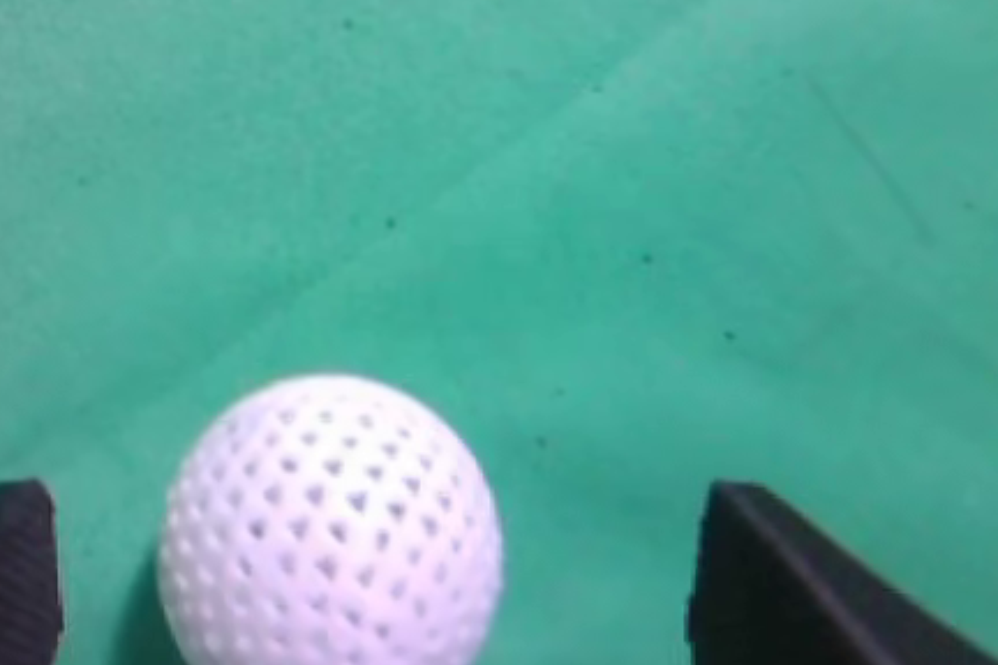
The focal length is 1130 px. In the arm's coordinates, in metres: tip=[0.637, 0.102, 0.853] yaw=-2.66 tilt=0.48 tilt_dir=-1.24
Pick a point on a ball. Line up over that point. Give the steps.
Ball: at (331, 555)
Where the gripper would land: (387, 568)
Gap right in the image ≈ -0.006 m
Gap up in the image ≈ 0.001 m
Image right, in the arm's axes = (cos(yaw), sin(yaw)) = (cos(-2.66), sin(-2.66)) = (-0.886, -0.463)
Image up, in the arm's axes = (-sin(yaw), cos(yaw)) = (0.463, -0.886)
Move = gap right × image right + gap up × image up = -0.006 × (-0.886, -0.463) + 0.001 × (0.463, -0.886) = (0.006, 0.002) m
Goal = tip + move = (0.637, 0.102) + (0.006, 0.002) = (0.643, 0.104) m
Length of the move = √(0.006² + 0.002²) = 0.006 m
Already lined up (within 0.02 m)? 0.006 < 0.02, so yes
